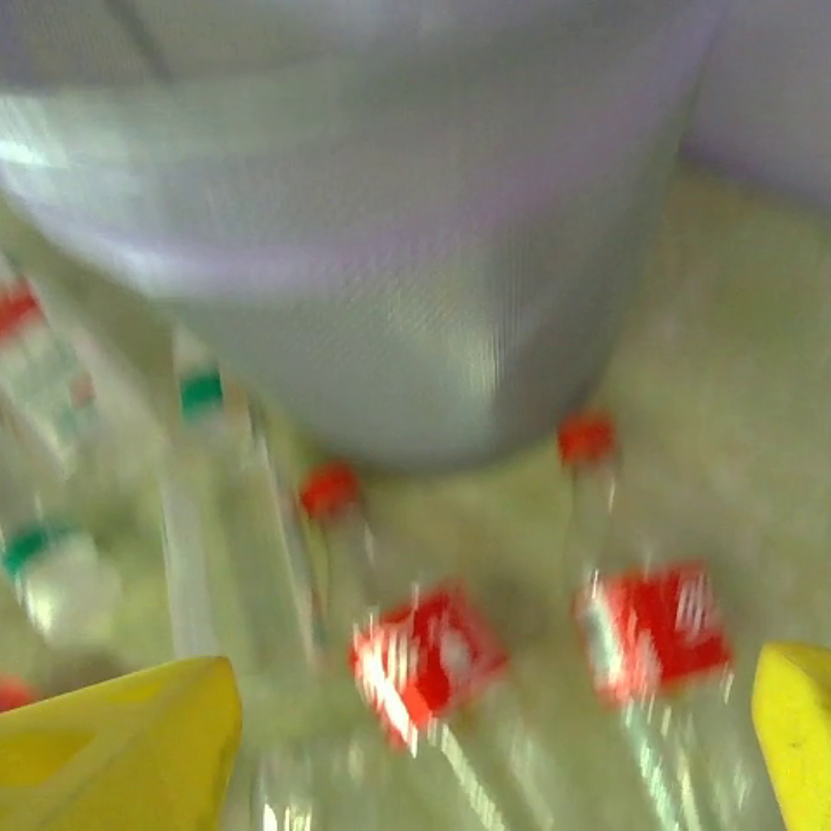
| jaw tips to the bottle located at (644, 613) forward along the gripper's pointing direction (centimeters) | 15 |
| required lateral move for the bottle located at (644, 613) | right |
